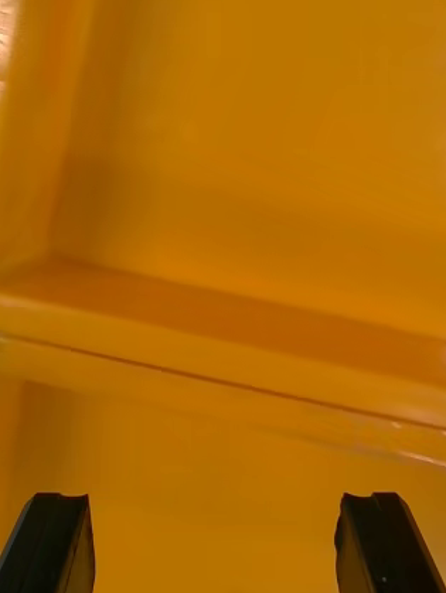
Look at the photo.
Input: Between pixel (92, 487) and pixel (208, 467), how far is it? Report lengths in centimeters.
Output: 6.1cm
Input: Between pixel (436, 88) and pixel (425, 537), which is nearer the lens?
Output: pixel (436, 88)
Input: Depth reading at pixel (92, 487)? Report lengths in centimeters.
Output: 29.7cm
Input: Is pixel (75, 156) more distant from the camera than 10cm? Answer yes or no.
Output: yes
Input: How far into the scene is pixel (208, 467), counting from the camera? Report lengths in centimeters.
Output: 29.3cm
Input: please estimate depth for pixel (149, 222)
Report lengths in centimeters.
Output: 26.8cm
